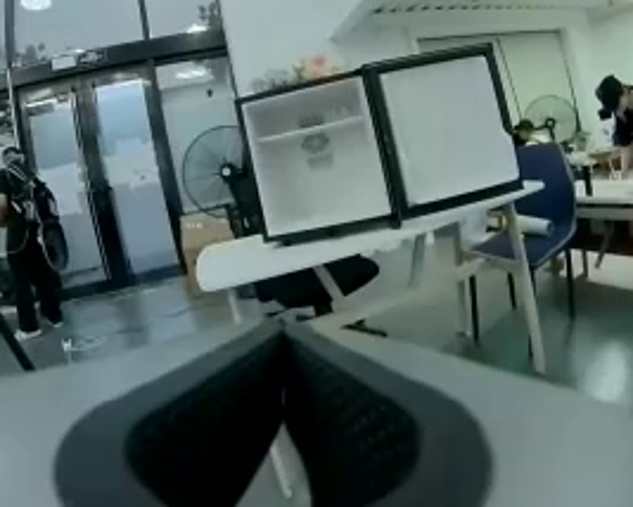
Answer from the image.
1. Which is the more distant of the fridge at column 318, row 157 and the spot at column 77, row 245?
The spot at column 77, row 245.
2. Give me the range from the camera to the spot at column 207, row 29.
About 11.5 ft.
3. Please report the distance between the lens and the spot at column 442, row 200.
About 3.3 ft.
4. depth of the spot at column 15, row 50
About 9.7 ft.
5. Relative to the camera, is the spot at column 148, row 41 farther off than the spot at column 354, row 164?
Yes.
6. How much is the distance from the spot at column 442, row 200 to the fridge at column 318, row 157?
About 1.6 ft.
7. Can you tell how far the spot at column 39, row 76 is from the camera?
About 10.2 ft.
